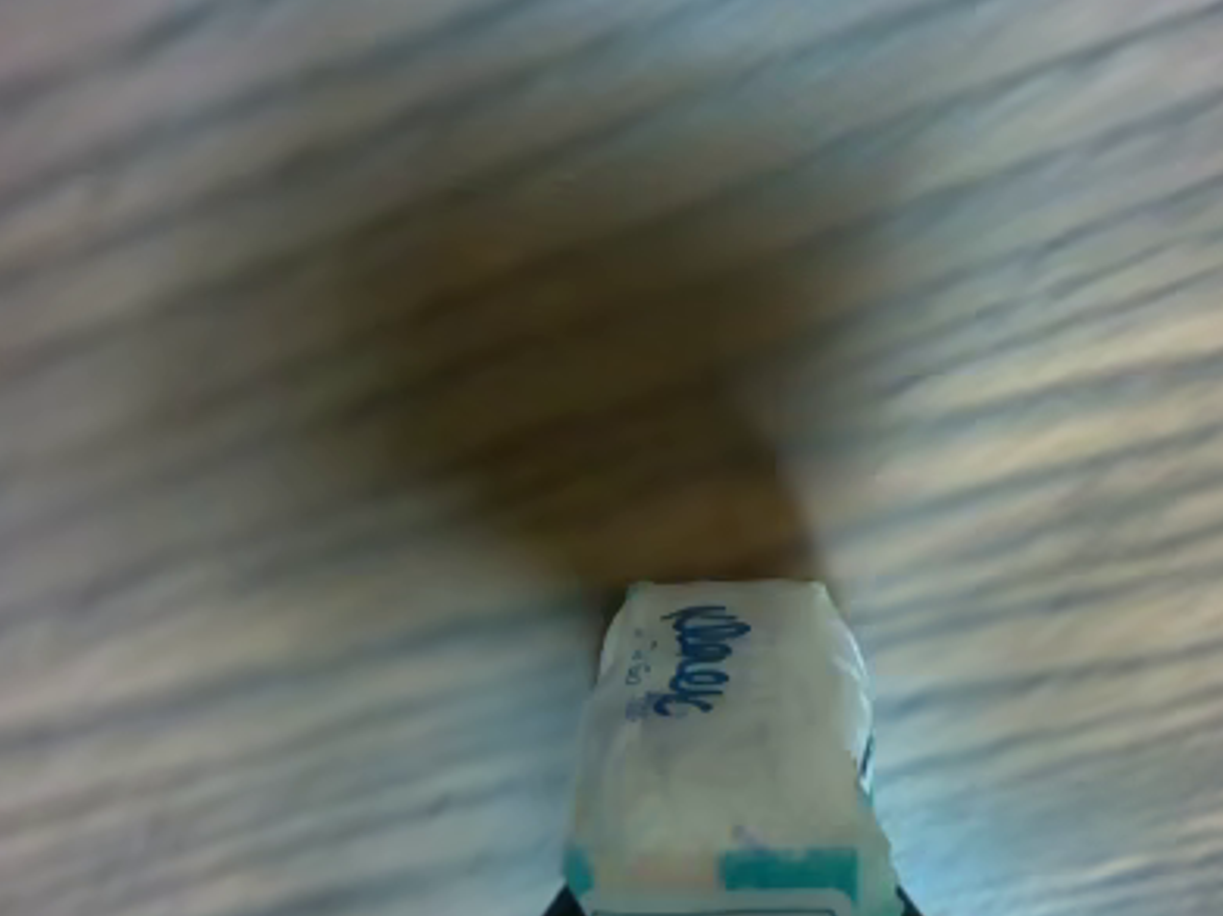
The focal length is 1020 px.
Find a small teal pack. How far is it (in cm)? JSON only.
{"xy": [730, 870], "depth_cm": 7.2}
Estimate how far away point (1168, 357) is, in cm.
11.3
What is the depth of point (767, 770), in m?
0.078
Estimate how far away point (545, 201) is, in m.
0.100
